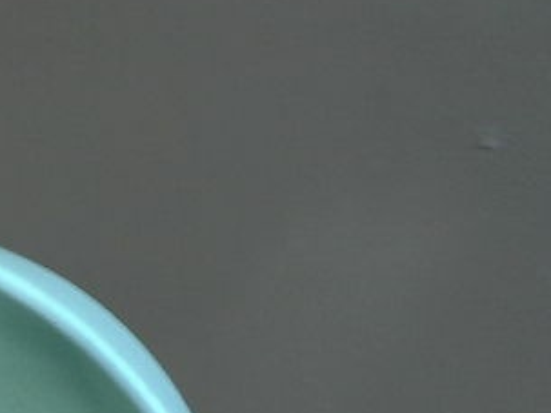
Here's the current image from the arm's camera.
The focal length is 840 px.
Prompt: Of point (33, 219) and point (490, 93), which sits deeper in the scene?
Response: Point (33, 219) is further.

Prompt: Give the depth of point (513, 115) relative to the camera. No need to be exact.
Response: Estimated at 265 mm.

Prompt: distance camera point (257, 102)
No need to be exact.
Response: I'd say 284 mm.

Prompt: distance from camera to point (513, 402)? No need to be exact.
Response: About 274 mm from the camera.

Prompt: what depth is point (117, 375) at
No need to be exact.
Response: Around 213 mm.

Prompt: Estimate, in the real 3D scene, the distance from point (117, 375) to point (513, 402). No need to be exact.
Response: Best guess: 127 mm.

